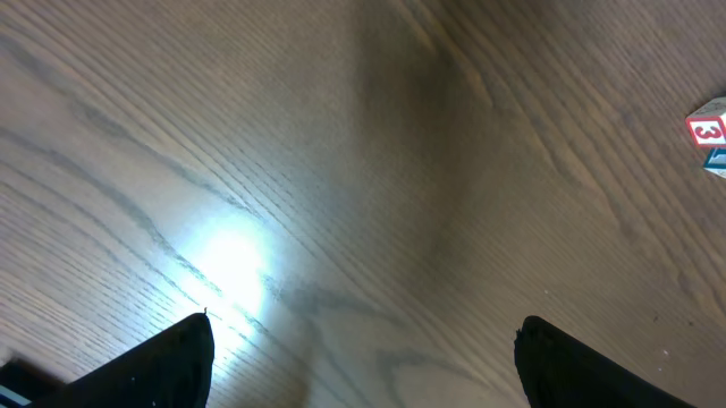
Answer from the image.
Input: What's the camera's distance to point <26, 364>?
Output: 11.2 inches.
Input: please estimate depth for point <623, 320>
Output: 13.3 inches.
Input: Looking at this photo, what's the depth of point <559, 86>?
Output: 11.7 inches.
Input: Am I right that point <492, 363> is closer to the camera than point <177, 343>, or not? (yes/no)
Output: No.
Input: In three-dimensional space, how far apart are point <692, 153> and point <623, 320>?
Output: 6.3 inches.
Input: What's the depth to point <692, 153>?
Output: 12.6 inches.
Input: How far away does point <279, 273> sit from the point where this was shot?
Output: 11.6 inches.
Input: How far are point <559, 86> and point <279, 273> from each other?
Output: 10.7 inches.
